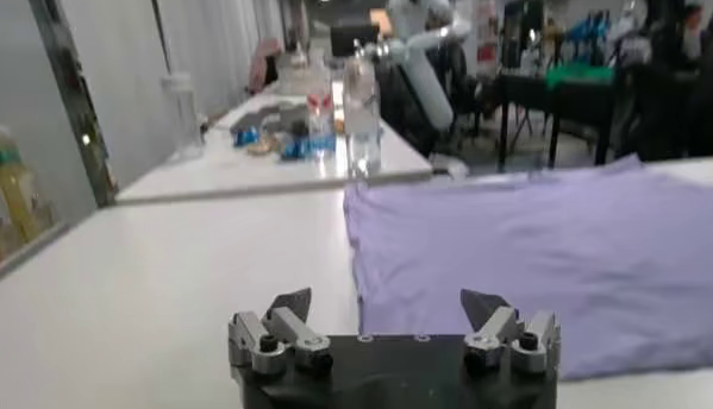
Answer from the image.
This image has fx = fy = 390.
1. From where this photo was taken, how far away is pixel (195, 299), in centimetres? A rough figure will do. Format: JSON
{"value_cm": 33}
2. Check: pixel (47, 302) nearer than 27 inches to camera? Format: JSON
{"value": true}
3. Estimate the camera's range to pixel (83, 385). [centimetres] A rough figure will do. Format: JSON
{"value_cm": 26}
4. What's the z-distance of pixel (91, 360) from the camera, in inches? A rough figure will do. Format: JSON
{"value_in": 11}
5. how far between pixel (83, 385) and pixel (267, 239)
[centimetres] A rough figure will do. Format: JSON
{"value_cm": 19}
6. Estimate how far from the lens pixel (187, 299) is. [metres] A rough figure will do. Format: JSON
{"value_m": 0.33}
